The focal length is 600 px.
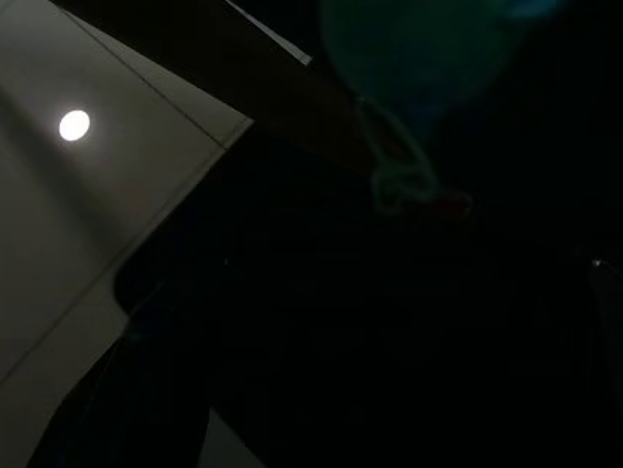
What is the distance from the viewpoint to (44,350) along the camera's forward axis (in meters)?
0.879

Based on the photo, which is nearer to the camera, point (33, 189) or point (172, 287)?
point (172, 287)

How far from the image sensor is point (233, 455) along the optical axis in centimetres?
81.5

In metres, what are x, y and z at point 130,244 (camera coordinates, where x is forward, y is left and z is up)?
(0.882, 0.257, -0.014)

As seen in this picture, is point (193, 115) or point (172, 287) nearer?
point (172, 287)

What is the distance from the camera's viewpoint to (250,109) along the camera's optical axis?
378mm

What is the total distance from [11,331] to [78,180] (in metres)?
0.240

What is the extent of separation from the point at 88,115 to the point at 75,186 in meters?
0.119

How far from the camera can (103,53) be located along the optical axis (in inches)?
39.66

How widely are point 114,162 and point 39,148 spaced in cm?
15.1

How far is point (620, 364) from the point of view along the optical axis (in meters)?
0.089

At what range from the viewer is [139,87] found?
956mm

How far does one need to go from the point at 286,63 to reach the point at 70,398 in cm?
30.8

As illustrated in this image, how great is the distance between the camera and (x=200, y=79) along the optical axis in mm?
343

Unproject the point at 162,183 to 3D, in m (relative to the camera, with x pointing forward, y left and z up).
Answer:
(0.893, 0.216, 0.075)

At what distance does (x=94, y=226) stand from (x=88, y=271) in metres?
0.067

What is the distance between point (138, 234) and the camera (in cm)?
88.1

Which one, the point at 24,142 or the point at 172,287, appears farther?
the point at 24,142

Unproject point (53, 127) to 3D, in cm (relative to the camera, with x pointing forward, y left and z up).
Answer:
(99.5, 41.6, 17.3)

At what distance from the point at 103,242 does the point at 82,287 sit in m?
0.070

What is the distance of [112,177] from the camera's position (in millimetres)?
927
